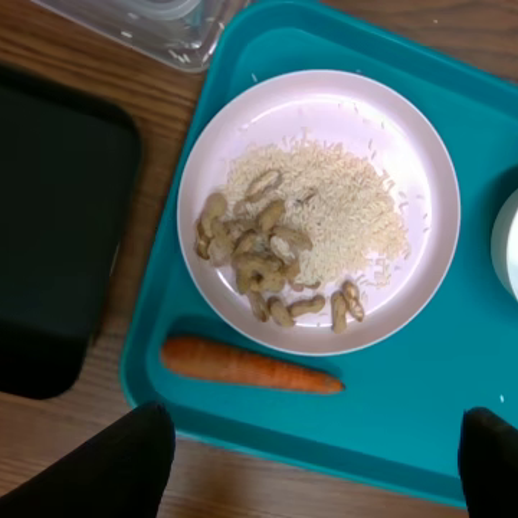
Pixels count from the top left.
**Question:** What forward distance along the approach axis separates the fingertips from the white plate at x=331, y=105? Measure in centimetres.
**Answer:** Roughly 25.1 cm ahead of the tips.

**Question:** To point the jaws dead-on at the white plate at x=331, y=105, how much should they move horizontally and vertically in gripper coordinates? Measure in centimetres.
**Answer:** The gripper should go 0.9 cm right and 2.8 cm up.

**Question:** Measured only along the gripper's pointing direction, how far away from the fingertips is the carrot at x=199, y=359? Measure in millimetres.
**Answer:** Roughly 175 mm ahead of the tips.

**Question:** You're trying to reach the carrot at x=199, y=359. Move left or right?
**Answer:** Left, as far as I can tell.

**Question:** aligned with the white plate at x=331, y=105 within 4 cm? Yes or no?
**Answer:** Yes

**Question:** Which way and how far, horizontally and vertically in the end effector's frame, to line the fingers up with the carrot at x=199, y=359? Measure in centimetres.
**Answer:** Aligning the claw with the carrot at x=199, y=359 in the end effector's frame takes 7.7 cm left and 12.0 cm down.

